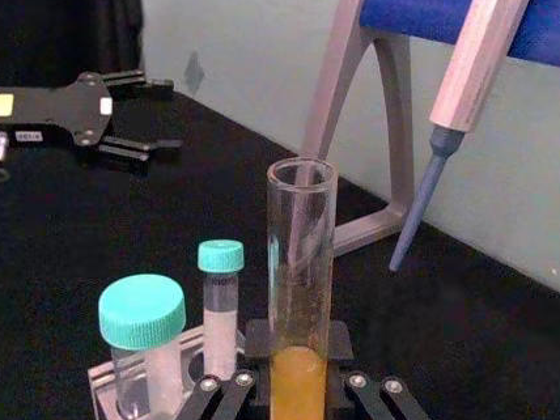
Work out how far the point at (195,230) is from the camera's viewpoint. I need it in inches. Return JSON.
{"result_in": 19.7}
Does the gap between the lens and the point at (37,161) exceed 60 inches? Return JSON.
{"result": false}
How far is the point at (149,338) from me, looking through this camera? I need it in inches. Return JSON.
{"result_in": 7.9}
